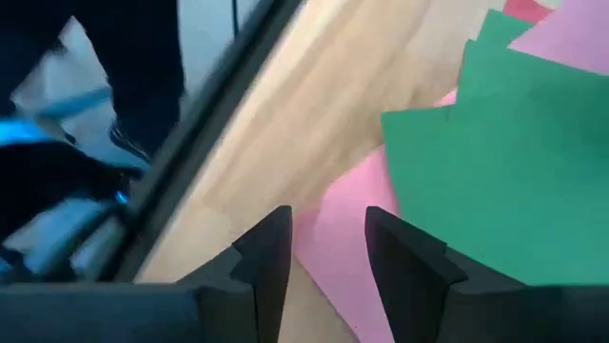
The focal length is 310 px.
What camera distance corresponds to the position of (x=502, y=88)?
13.2 centimetres

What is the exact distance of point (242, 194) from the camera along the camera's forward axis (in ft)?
0.39

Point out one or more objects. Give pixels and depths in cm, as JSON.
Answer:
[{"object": "pink sheet", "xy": [347, 257], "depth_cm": 11.4}]

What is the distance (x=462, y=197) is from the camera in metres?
0.12

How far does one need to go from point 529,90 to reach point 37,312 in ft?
0.55

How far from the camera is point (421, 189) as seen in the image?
0.12 m

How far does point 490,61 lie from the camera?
13.5 cm

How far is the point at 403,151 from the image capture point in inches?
4.90

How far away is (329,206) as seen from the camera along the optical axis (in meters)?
0.12

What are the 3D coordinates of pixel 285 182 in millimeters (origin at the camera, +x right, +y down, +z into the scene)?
(-7, 4, 121)

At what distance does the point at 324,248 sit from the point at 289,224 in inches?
1.12

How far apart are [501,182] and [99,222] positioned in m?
0.16

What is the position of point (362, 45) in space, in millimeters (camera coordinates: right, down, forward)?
(26, -56, 137)

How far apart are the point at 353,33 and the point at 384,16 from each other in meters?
0.02

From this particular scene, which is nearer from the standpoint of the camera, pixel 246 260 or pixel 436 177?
pixel 246 260

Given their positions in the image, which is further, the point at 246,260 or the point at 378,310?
the point at 378,310

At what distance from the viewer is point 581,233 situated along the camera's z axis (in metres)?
0.12

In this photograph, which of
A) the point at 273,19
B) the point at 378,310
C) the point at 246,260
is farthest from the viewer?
the point at 273,19
